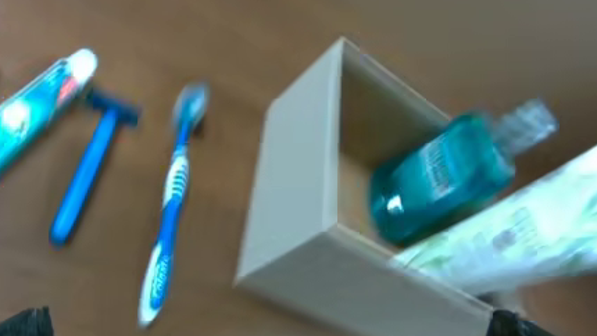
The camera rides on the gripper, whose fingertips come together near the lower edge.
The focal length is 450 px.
Measured at the fingertips, my distance to the bottle at (438, 171) is 0.331 m.
The Euclidean distance from the gripper fingertips to the tube at (549, 218) is 0.268 m.
